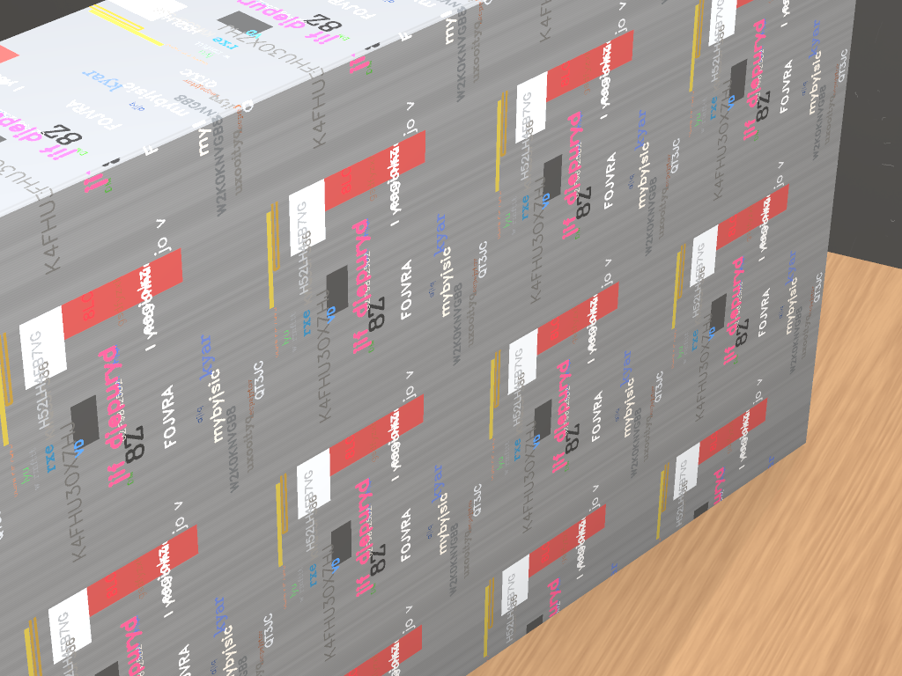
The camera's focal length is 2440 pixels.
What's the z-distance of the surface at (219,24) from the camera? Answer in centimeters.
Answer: 50.3
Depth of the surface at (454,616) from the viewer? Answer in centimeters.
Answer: 60.2
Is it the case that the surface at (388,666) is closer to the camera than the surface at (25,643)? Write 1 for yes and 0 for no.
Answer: 0
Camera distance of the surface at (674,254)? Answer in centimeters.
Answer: 61.0
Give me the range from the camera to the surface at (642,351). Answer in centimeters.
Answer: 61.7
